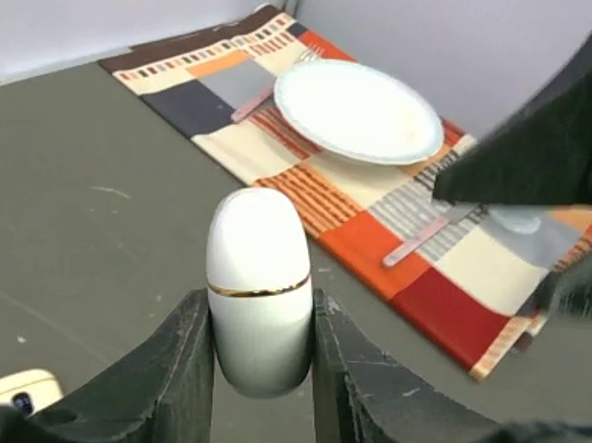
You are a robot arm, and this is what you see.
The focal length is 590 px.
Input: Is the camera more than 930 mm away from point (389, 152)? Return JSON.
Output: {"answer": false}
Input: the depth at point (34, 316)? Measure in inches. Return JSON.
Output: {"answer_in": 17.8}
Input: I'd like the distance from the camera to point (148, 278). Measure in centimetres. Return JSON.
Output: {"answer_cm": 50.7}
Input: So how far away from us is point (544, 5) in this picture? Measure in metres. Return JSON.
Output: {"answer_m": 0.719}
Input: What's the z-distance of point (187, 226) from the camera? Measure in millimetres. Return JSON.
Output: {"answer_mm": 561}
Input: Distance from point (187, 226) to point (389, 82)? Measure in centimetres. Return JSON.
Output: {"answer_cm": 36.2}
